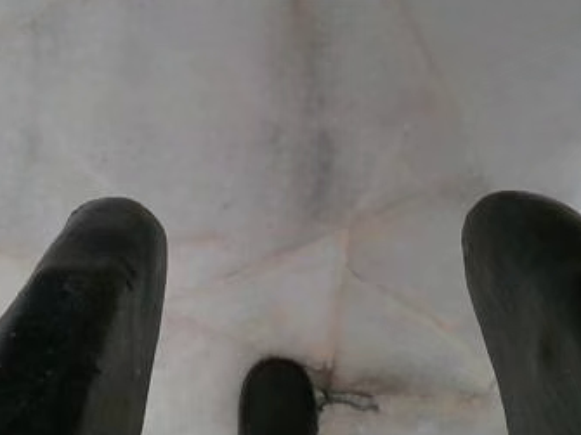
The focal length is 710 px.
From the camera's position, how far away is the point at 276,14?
0.685 meters

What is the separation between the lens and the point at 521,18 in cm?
70.9

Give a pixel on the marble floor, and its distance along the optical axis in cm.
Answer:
(231, 45), 67.9 cm

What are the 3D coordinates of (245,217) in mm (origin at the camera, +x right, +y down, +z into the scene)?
(-42, 0, 662)

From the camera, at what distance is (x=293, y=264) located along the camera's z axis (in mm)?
660

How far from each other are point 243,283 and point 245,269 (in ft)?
0.042

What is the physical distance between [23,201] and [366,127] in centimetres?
33.2

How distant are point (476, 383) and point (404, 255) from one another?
13.5cm

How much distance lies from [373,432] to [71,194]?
0.355 m

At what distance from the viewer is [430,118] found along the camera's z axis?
0.687 m

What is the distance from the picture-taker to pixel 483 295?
10.7cm

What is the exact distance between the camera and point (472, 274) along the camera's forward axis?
0.114m

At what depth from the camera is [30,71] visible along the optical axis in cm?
66.3

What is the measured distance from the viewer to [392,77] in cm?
68.8

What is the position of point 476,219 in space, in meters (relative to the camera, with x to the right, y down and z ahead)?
(0.030, 0.000, 0.115)
